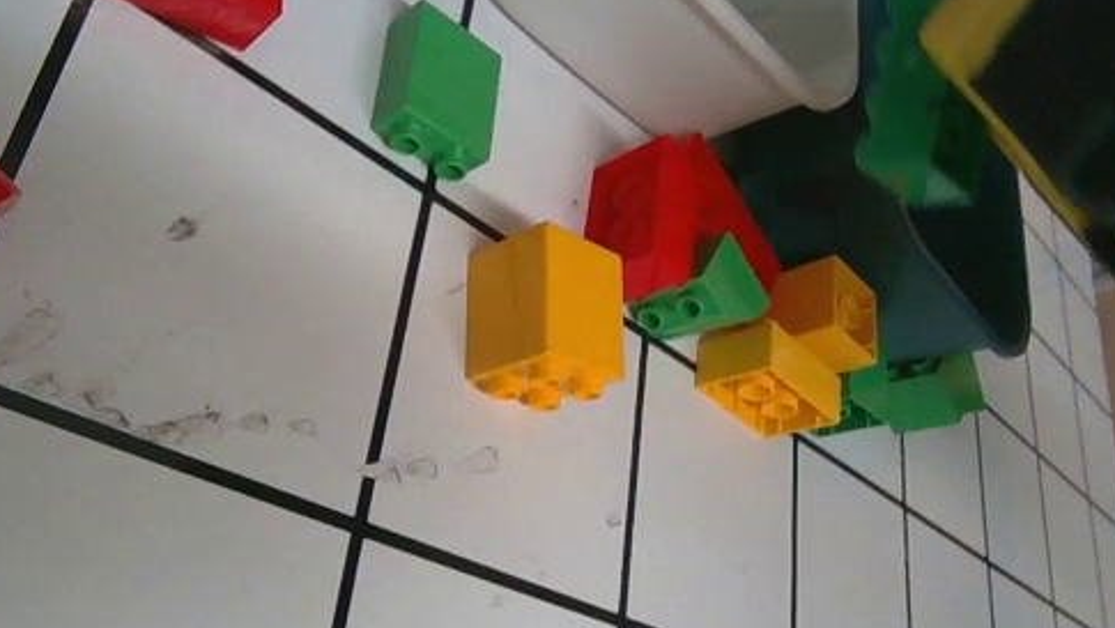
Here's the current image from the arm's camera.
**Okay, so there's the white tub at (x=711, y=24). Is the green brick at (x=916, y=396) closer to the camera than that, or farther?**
farther

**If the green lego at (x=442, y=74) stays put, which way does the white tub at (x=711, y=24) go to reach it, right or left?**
left

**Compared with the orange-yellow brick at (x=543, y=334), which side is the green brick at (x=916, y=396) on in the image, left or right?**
right

